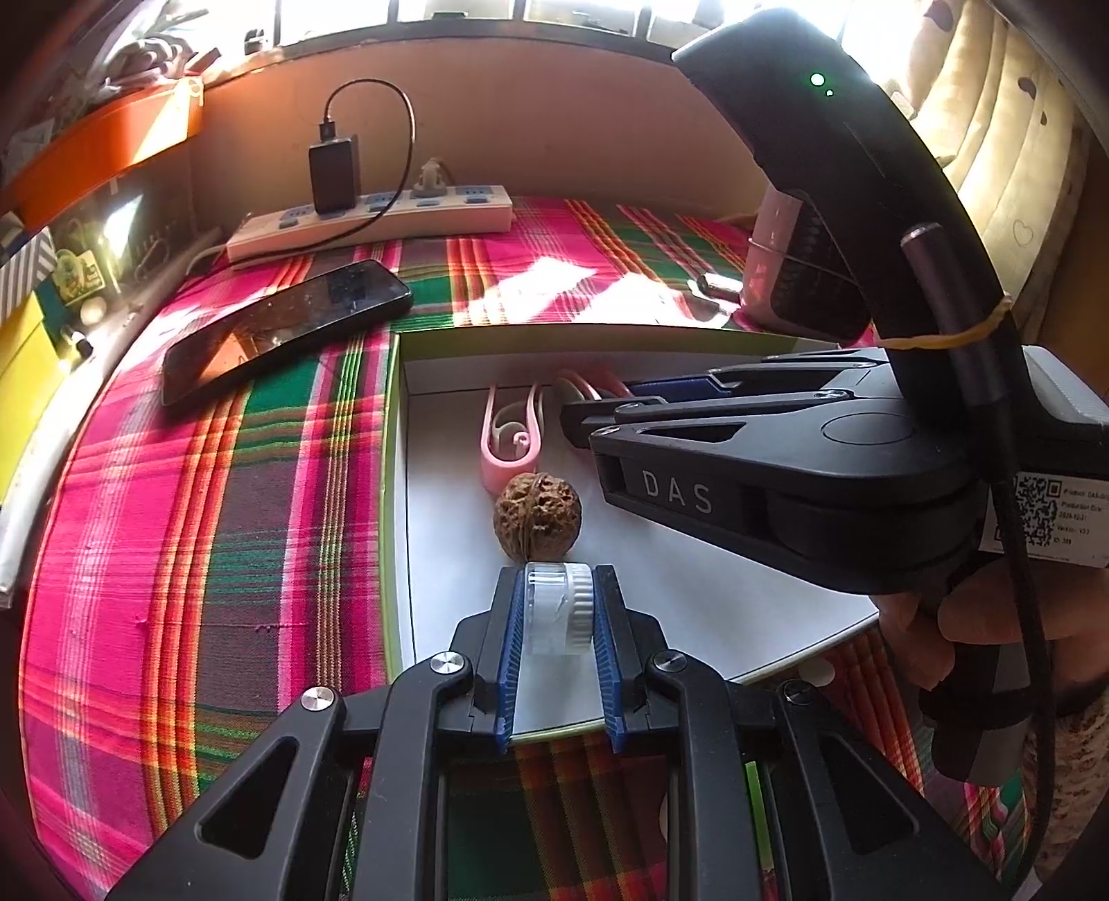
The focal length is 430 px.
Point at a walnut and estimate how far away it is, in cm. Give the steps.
Location: (537, 511)
Opposite edges: (493, 518), (581, 518)
Size in the image = 581 - 493 = 88 px
Physical size ≈ 2.7 cm
Depth = focal length · physical size / size in the image = 430 · 2.7 / 88 = 13.2 cm
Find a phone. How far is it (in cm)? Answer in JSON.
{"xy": [364, 295], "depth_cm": 21.8}
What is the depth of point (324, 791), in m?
0.04
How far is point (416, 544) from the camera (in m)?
0.14
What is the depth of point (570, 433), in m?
0.17
